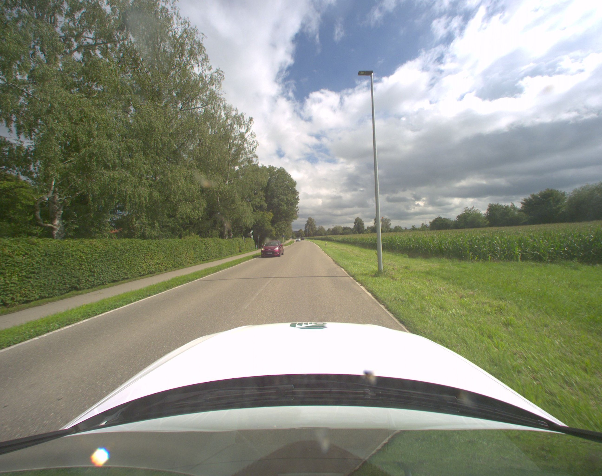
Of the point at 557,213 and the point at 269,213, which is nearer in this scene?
the point at 269,213

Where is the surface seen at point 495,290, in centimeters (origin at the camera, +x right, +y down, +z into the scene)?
(509, 143, 601)

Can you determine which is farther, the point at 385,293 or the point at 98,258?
the point at 98,258

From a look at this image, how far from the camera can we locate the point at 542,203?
196ft

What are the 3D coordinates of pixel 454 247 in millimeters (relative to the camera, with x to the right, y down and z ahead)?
(9726, 670, 14670)

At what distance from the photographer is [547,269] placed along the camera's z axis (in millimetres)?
9852

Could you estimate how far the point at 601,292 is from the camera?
221 inches

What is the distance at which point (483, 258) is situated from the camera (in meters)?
14.2

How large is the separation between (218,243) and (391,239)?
19.4 meters

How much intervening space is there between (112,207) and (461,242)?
69.7ft

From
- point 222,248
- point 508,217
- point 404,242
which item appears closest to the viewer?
point 404,242

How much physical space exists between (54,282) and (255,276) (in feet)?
26.8

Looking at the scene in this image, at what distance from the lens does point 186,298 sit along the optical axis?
608 centimetres

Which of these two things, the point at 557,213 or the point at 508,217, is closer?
the point at 557,213

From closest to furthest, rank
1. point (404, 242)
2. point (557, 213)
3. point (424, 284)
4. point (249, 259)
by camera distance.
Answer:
point (424, 284), point (249, 259), point (404, 242), point (557, 213)

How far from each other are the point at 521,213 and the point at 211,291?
323 feet

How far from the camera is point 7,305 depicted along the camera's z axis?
7898mm

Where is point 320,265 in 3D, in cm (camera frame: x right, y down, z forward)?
(85, 158, 1253)

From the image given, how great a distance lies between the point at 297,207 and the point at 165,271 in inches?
1830

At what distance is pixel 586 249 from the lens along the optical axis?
12.7 meters

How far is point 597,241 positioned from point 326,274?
15903mm

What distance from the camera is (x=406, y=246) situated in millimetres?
21097

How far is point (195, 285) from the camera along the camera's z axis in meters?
8.05
